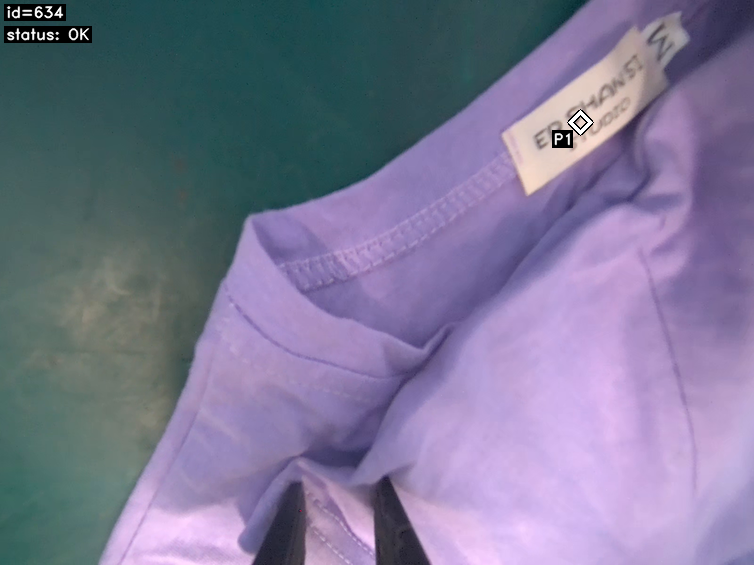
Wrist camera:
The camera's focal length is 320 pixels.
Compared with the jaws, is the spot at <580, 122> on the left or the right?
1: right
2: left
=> 1
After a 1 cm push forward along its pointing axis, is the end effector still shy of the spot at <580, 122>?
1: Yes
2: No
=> 1
